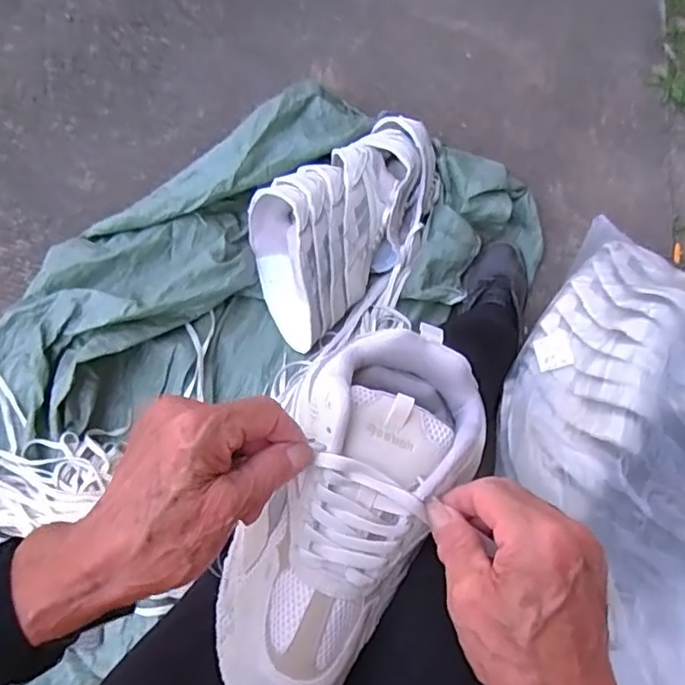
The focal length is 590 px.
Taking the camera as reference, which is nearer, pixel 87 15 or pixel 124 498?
pixel 124 498

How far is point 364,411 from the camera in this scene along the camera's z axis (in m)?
0.347

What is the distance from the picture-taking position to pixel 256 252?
881 mm

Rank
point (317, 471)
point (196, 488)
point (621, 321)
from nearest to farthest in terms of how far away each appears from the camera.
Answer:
point (196, 488), point (317, 471), point (621, 321)

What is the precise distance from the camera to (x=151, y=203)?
0.884m

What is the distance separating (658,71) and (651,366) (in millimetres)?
747

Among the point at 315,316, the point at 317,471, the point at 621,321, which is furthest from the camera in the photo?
the point at 315,316

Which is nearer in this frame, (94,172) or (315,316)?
(315,316)

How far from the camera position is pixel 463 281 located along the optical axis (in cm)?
86.5

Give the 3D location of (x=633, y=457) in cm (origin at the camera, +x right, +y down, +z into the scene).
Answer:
(30.7, 12.1, 61.8)

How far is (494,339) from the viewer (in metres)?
0.701

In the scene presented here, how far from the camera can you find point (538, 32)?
3.743ft

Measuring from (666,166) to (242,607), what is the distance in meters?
1.015

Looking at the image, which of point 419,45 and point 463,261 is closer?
point 463,261

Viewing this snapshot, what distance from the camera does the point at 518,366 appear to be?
0.747 metres

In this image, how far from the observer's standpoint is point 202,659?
0.363 meters

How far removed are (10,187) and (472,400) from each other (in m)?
0.887

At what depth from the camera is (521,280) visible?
0.832m

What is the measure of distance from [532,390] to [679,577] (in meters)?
0.244

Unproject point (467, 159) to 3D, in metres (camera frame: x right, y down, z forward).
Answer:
(0.194, -0.285, 0.911)

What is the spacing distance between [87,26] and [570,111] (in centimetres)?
90.2

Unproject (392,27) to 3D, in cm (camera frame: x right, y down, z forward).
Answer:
(9.6, -60.3, 112.5)

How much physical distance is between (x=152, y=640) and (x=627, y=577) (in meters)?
0.451
